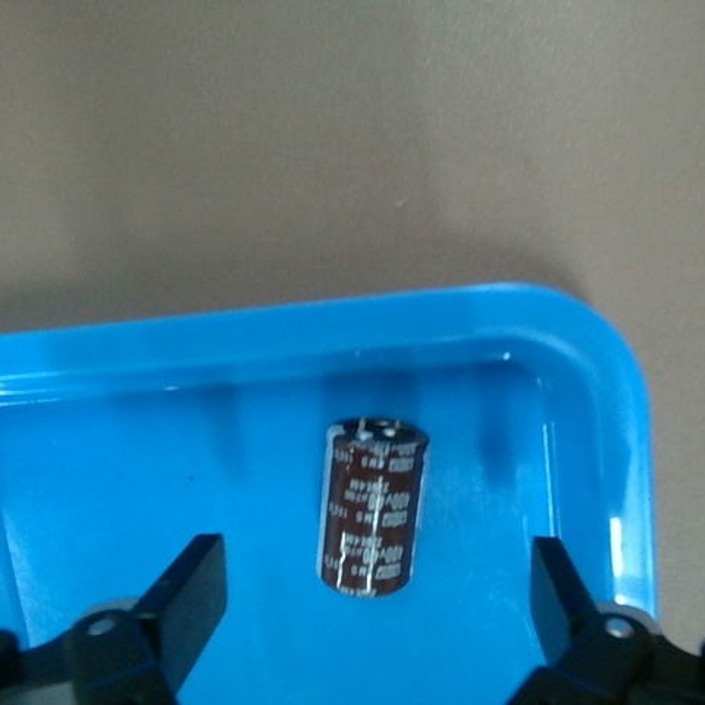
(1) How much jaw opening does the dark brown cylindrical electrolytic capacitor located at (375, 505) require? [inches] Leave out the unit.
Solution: 1
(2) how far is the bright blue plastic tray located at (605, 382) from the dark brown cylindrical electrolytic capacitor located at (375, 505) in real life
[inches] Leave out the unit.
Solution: 3
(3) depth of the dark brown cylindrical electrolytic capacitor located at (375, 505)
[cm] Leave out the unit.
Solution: 16
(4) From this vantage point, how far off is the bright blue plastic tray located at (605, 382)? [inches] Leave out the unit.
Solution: 6
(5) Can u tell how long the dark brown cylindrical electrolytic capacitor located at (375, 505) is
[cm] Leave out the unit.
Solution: 5
